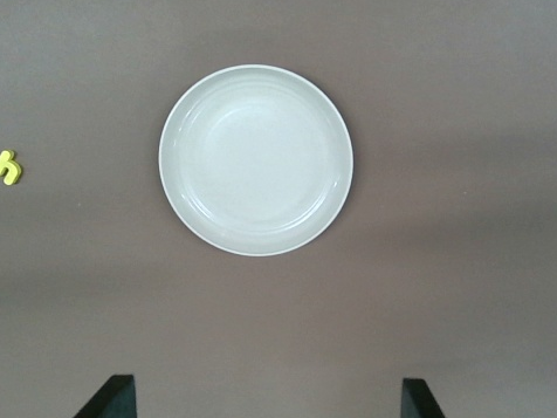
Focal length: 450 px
Tell me if the plate at (256, 163) would slide into a 100mm opening without touching the sides. (Y/N) -> N
